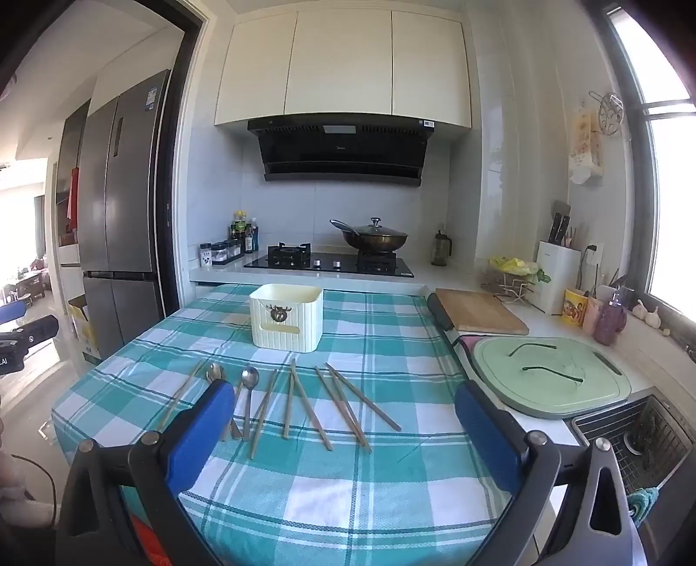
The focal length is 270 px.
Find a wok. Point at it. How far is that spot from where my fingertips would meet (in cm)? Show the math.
Where the fingertips would meet: pixel (345, 374), depth ≈ 12.9 cm
Wok: pixel (375, 238), depth ≈ 115.1 cm
Forward = object depth − fingertip depth = 115.1 − 12.9 = 102.2 cm
Right of the fingertips ≈ 14.1 cm
Down from the fingertips ≈ -31.1 cm
Straight-line distance = √(forward² + right² + down²) = √(102.2² + 14.1² + (-31.1)²) = 107.8 cm
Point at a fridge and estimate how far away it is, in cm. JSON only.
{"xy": [117, 238], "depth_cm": 100.1}
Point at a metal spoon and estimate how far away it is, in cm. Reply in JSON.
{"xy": [250, 374], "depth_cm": 48.7}
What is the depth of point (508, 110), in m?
0.797
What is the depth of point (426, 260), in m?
1.539
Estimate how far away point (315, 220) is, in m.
1.538
